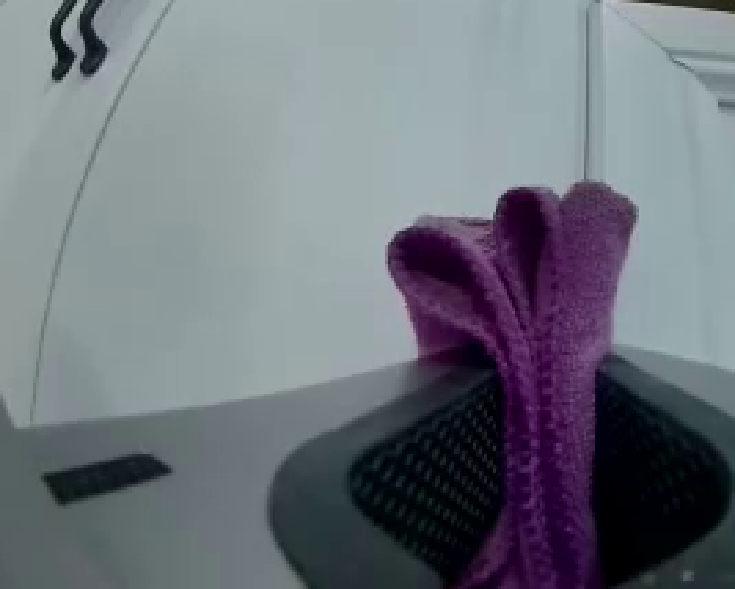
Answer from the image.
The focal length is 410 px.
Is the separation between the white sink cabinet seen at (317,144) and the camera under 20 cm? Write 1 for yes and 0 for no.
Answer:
1
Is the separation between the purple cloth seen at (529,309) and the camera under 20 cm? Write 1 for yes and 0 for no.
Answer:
1
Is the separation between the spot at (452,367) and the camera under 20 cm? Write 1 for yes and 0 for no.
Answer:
1
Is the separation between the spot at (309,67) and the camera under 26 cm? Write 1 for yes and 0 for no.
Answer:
1
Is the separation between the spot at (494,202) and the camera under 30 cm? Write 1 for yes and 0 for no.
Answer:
1
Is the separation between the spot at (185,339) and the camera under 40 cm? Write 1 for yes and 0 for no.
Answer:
1
